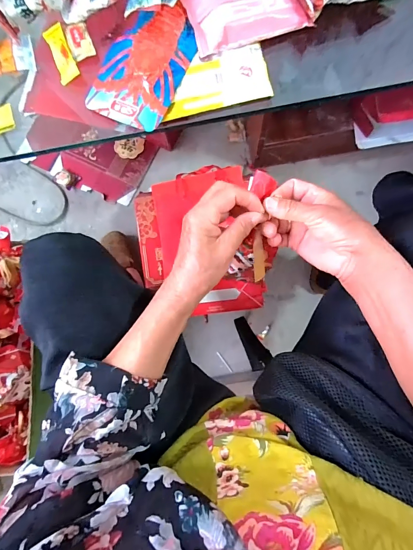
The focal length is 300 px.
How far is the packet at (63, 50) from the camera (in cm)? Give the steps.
Endpoints: (50, 27), (71, 81)
Real size ≈ 7.1 cm
Apparent size = √((71 − 50)² + (81 − 27)²) = 58 px
Depth = focal length × real size / apparent size = 300 × 7.1 / 58 = 36.7 cm
